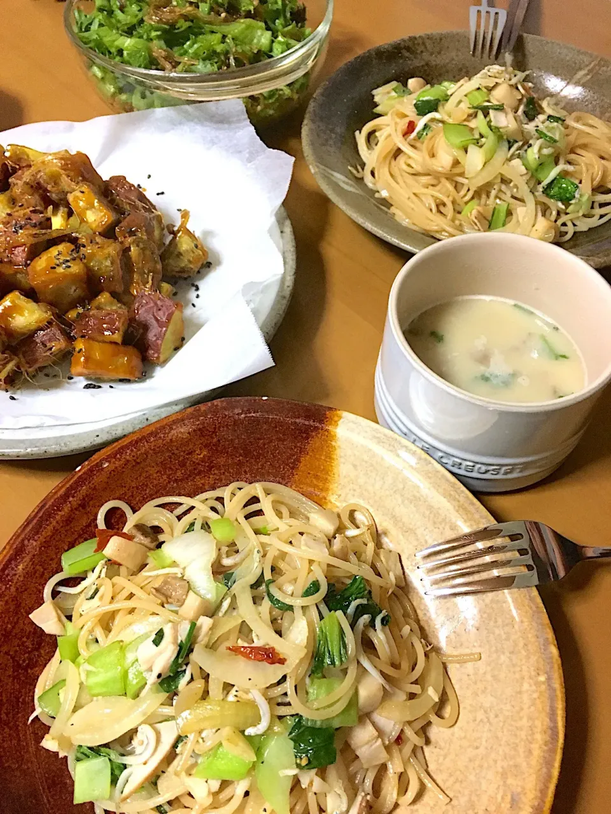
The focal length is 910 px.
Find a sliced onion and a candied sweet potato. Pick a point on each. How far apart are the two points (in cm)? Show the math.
Sliced onion: pixel (110, 718), depth ≈ 34.8 cm
Candied sweet potato: pixel (157, 325), depth ≈ 44.4 cm
Offset across the image ≈ 15.8 cm
Depth offset = 44.4 - 34.8 = 9.6 cm
Distance = √(offset across the image² + depth offset²) = √(15.8² + 9.6²) = 18.5 cm
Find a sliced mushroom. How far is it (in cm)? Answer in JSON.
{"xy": [154, 758], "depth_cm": 34.2}
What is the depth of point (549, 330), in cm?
41.6
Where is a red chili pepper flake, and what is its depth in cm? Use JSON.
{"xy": [258, 654], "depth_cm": 35.4}
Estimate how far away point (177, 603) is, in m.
0.369
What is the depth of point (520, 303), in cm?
42.3
